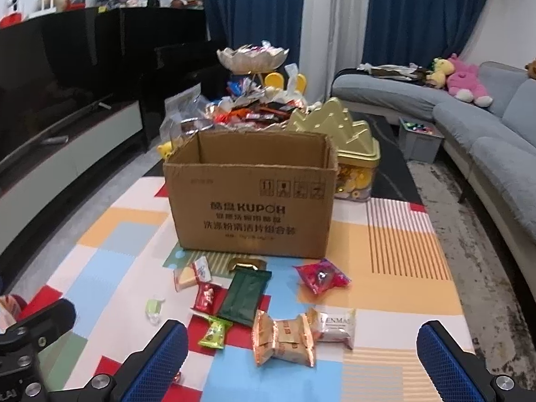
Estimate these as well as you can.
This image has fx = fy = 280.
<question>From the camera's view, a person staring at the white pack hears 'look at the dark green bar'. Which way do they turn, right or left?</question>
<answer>Left.</answer>
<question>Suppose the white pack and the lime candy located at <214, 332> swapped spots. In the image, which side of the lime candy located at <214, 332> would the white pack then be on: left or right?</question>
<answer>Left.</answer>
